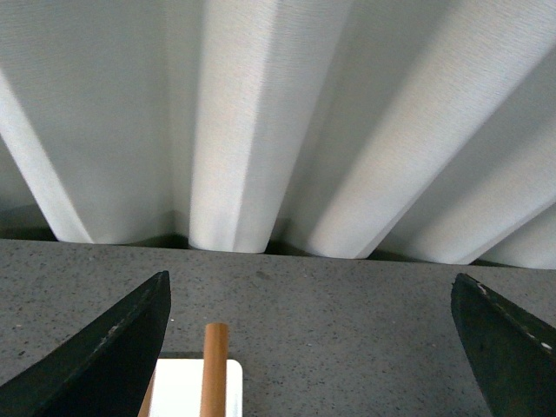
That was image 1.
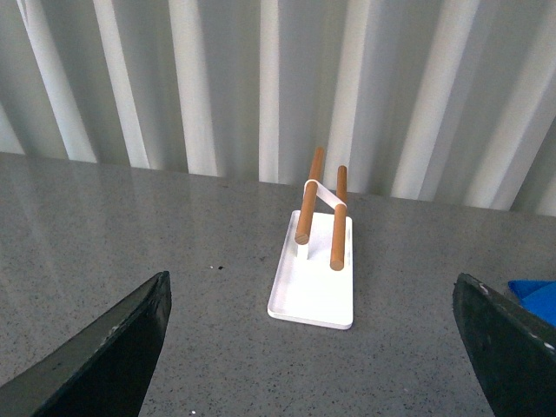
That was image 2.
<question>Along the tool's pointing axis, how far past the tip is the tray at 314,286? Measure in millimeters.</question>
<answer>282 millimetres</answer>
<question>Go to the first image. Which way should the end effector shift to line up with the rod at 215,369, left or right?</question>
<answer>left</answer>
